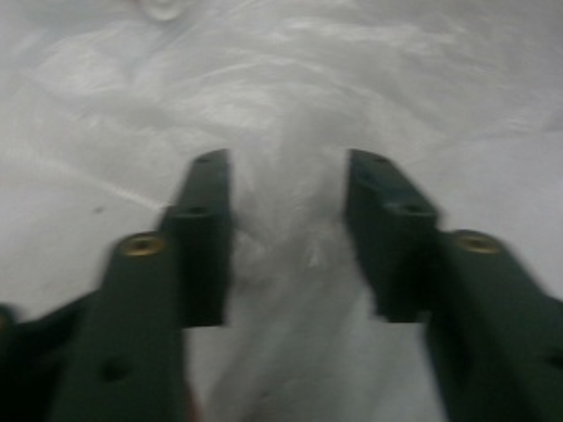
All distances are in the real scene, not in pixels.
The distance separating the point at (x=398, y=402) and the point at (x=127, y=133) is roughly 0.10 m.
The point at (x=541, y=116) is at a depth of 0.13 m.
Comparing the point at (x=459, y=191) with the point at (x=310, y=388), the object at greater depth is the point at (x=459, y=191).
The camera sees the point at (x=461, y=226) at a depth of 0.11 m.
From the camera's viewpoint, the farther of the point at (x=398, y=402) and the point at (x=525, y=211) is the point at (x=525, y=211).
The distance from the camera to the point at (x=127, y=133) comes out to 0.11 m.
